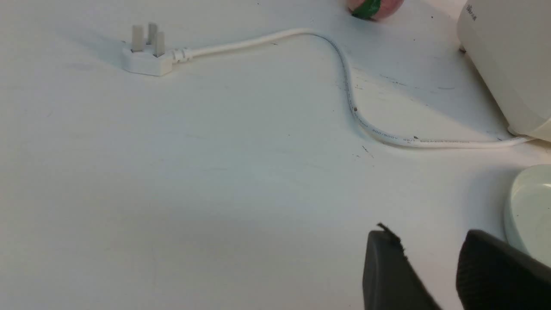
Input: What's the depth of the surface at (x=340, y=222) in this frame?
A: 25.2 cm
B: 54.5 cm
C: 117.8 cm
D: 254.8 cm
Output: A
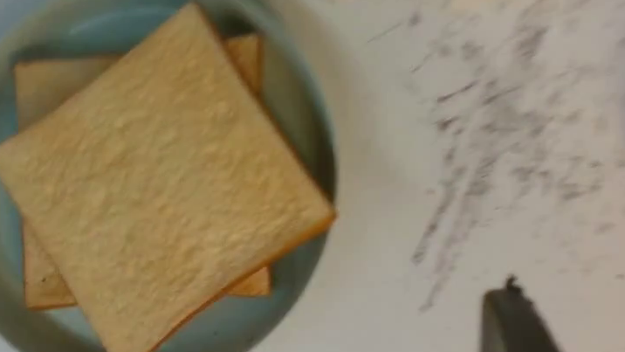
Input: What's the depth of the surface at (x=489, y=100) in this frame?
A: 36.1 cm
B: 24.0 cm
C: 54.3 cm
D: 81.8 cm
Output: A
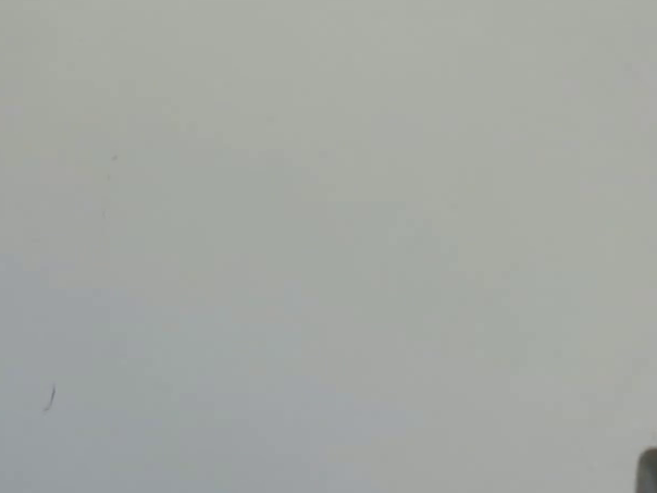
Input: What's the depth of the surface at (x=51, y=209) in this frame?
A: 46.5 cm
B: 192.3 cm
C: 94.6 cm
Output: A
